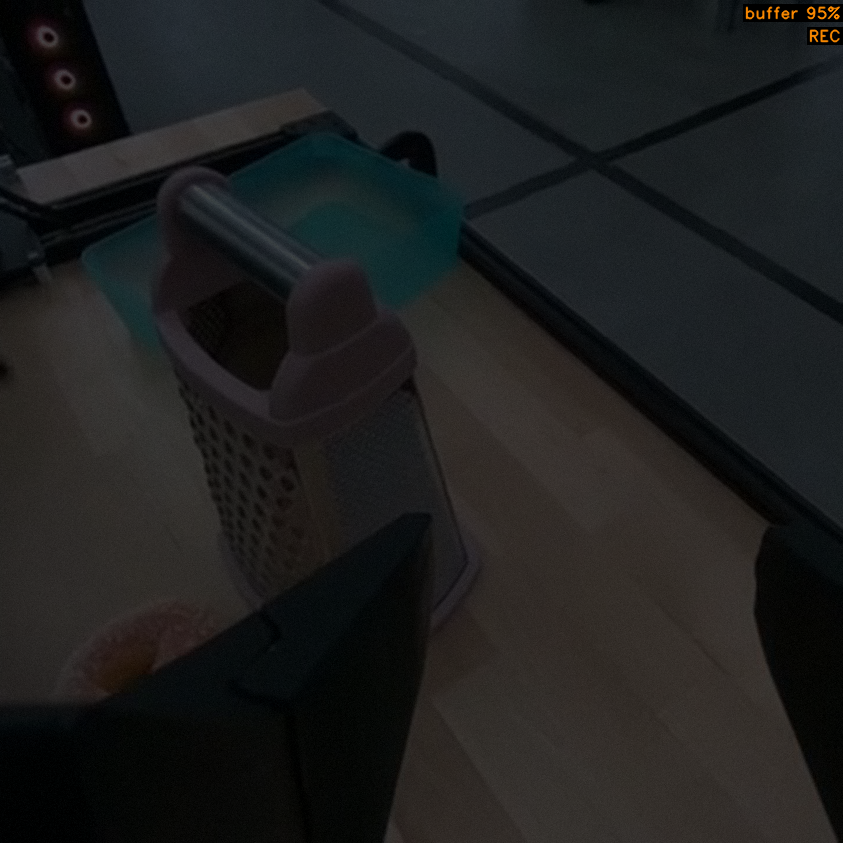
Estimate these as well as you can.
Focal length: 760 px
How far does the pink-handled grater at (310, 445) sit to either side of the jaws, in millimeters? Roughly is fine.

My estimate is 100 mm left.

